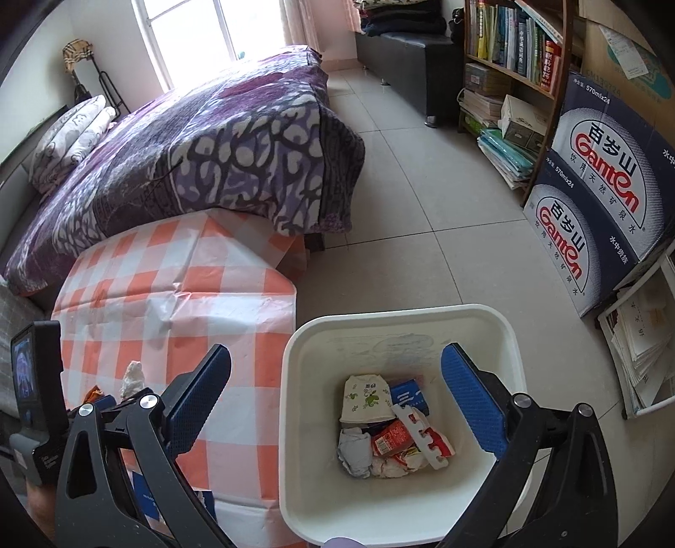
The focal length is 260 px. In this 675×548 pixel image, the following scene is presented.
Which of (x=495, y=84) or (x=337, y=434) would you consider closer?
(x=337, y=434)

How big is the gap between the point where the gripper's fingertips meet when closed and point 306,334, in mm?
119

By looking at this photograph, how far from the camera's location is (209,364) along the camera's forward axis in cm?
8.9

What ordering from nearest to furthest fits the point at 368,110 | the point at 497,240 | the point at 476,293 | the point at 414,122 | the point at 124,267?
the point at 124,267, the point at 476,293, the point at 497,240, the point at 414,122, the point at 368,110

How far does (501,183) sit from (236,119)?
31.29 inches

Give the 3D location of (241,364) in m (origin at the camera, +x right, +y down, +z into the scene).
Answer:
(-0.093, 0.087, 0.231)

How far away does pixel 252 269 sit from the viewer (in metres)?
0.33

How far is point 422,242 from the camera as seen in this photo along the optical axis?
61.1 centimetres

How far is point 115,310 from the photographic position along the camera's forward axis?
28.1 cm

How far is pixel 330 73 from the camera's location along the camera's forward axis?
1672 mm

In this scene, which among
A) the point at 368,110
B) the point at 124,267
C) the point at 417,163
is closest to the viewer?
the point at 124,267

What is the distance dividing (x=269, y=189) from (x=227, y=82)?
0.60m

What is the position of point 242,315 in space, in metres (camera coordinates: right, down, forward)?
(-0.103, 0.043, 0.266)

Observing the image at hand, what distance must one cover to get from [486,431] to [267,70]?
92.1 cm

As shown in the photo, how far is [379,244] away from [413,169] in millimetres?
344

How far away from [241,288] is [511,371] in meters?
0.31

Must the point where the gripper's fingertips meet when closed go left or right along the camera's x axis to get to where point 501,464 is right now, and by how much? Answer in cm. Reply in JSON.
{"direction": "right", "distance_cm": 3.8}

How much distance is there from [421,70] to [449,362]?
3.497ft

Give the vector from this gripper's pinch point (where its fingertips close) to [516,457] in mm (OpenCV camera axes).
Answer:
(43, 9, -89)

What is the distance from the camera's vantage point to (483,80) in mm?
590

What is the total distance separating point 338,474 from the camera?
0.33 metres

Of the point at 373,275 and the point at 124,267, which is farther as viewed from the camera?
the point at 373,275

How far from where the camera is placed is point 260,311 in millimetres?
270

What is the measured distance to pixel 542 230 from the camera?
0.54 meters

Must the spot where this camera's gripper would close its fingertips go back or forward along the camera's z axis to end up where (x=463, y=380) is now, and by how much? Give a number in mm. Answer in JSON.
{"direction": "back", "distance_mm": 44}

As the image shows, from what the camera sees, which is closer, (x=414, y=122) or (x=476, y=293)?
(x=476, y=293)

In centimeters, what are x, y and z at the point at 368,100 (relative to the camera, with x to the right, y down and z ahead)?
(16.7, -96.4, 119.1)
